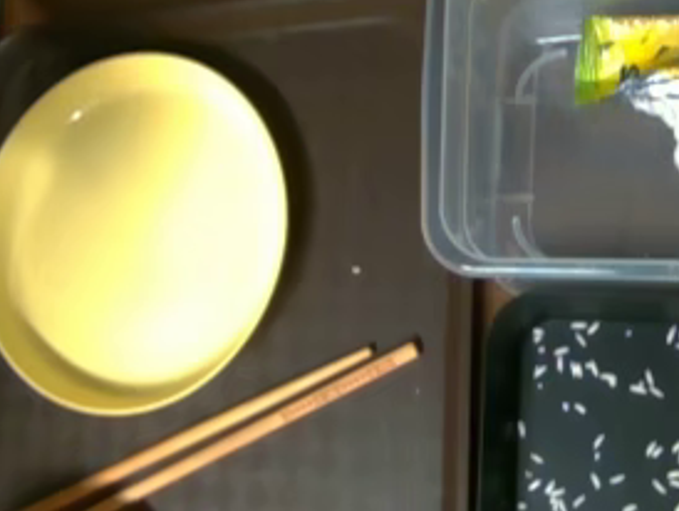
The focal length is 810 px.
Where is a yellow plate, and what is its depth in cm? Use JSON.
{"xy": [132, 224], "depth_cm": 42.7}
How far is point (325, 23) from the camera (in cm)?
40.9
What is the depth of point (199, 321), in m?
0.407
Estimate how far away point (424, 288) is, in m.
0.374
